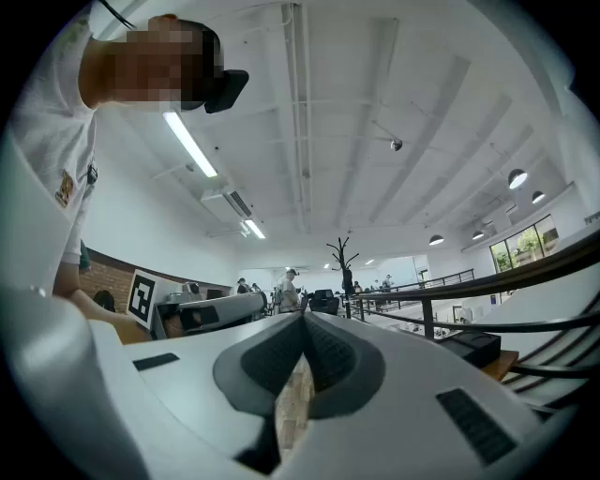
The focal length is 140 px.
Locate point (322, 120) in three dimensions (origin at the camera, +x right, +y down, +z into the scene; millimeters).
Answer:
(399, -2224, 2158)

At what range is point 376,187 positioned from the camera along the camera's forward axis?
392.9 cm

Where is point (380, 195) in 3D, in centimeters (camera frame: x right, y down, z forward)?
(265.9, -147.7, 424.5)

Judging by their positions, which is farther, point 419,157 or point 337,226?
point 337,226

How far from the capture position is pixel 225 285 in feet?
16.154

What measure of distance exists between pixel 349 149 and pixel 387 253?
15.136ft

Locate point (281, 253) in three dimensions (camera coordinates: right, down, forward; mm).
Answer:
(-796, 593, 5880)

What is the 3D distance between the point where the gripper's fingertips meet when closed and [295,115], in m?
2.814

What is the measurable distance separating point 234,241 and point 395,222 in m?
7.162

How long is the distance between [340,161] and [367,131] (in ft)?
3.051

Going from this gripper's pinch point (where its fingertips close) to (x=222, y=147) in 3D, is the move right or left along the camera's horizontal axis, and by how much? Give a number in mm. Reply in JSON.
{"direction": "left", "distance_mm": 1617}

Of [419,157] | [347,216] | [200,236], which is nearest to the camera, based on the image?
[419,157]

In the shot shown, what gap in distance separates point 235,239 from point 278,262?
2.189 meters

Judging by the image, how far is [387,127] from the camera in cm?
216.8

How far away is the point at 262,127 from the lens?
2195mm

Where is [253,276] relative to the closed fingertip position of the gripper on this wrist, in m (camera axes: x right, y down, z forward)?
(-2.065, 1.560, 5.837)

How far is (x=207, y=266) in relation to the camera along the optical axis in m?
4.167

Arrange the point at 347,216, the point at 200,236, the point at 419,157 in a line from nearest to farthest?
the point at 419,157
the point at 200,236
the point at 347,216

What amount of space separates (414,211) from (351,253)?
10.357ft

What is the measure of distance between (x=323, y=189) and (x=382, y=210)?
2.535 m

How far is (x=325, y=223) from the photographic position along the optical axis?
18.602 feet

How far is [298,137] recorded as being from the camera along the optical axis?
216.0 centimetres

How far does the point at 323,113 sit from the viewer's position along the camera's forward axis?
2.040 metres

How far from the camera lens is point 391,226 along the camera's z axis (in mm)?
5603

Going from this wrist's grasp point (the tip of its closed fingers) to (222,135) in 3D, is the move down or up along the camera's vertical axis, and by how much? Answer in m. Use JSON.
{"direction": "up", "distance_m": 2.094}

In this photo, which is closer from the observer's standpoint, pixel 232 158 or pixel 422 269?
pixel 232 158

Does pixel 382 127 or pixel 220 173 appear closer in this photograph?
pixel 382 127
